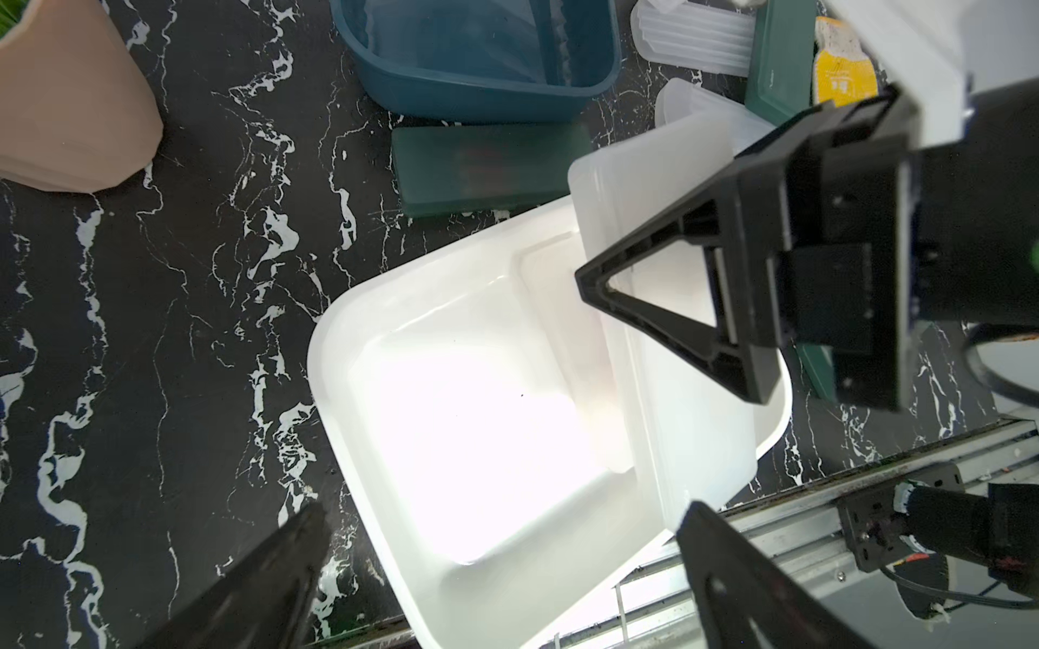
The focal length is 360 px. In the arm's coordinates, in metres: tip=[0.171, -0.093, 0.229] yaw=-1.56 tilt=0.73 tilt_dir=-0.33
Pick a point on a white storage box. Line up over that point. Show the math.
White storage box: pixel (349, 360)
Where the gripper would land: (434, 440)
Error right in the image ~ -0.067 m
Error up in the image ~ 0.059 m
Image right, in the arm's axes = (cos(yaw), sin(yaw)) = (cos(-1.56), sin(-1.56)) = (0.011, -1.000)
Image up, in the arm's axes = (-sin(yaw), cos(yaw)) = (1.000, 0.011)
Move = error right * image right + error up * image up = -0.067 * (0.011, -1.000) + 0.059 * (1.000, 0.011) = (0.058, 0.068) m
Target = tip + move = (0.171, -0.093) + (0.058, 0.068) = (0.229, -0.025) m
Distance to move = sqrt(0.058**2 + 0.068**2) = 0.089 m
Lined up to begin with (within 0.02 m)? 0.089 >= 0.02, so no
